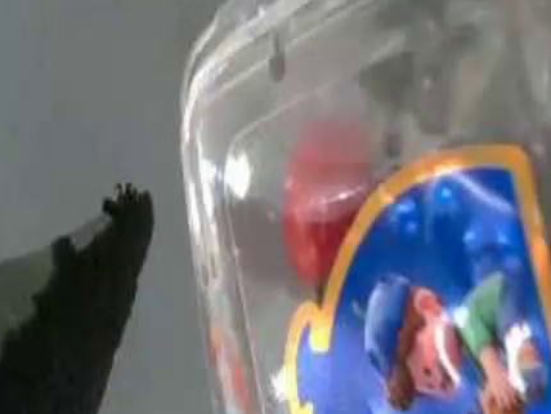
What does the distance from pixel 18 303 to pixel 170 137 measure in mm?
101

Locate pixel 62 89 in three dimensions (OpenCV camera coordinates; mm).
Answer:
(-68, -29, 216)

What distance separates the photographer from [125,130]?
19.9 centimetres

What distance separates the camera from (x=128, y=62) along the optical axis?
0.653 feet

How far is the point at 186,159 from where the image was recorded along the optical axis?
18.3 centimetres

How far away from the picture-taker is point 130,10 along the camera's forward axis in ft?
0.654

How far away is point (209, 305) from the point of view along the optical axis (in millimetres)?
176

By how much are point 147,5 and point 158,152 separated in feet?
0.112

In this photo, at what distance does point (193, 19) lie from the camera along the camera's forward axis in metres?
0.185

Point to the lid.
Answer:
(513,266)

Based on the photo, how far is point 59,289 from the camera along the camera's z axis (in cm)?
9.5

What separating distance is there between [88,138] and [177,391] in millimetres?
68

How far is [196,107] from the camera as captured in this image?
0.595 feet

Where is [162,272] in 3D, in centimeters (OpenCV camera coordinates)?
(-3.2, 1.4, 18.8)
